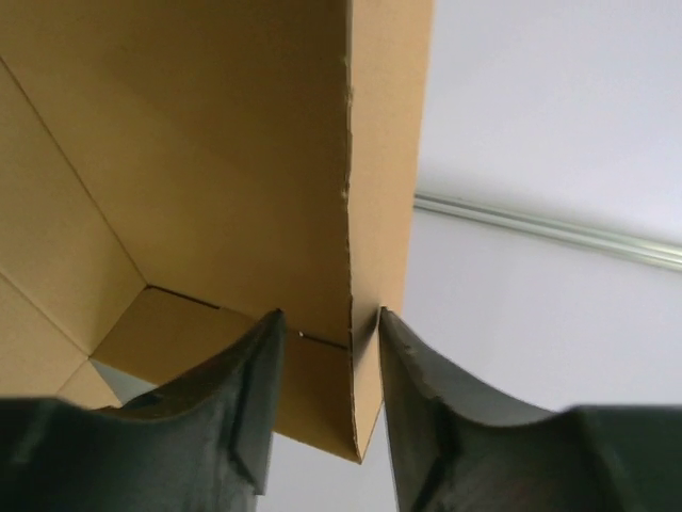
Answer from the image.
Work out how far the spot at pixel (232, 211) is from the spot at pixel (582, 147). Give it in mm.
575 millimetres
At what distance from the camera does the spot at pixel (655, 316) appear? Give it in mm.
651 millimetres
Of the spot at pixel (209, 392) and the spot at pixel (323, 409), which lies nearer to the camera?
the spot at pixel (209, 392)
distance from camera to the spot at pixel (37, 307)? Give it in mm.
215 millimetres
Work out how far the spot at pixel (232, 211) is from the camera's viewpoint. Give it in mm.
194 millimetres
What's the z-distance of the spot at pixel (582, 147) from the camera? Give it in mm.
590 millimetres
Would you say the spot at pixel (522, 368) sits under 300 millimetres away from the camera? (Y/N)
N
